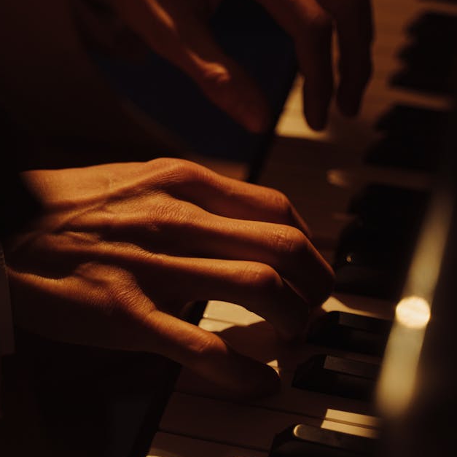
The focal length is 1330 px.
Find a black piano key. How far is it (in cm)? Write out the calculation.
Pixel: (323, 449)
Edges: (272, 442), (370, 455)
Span in pixels = √((370 - 272)² + (455 - 442)²) = 99 px
Real span ≈ 5.3 cm
Distance from the camera = focal length · real span / span in pixels = 1330 · 5.3 / 99 = 71.2 cm
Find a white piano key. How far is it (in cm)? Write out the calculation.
Pixel: (243, 421)
Edges: (162, 416), (375, 430)
Span in pixels = √((375 - 162)² + (430 - 416)²) = 213 px
Real span ≈ 12.0 cm
Distance from the camera = focal length · real span / span in pixels = 1330 · 12.0 / 213 = 74.9 cm
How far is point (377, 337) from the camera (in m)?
0.784
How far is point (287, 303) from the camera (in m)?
0.746
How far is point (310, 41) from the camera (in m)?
0.911
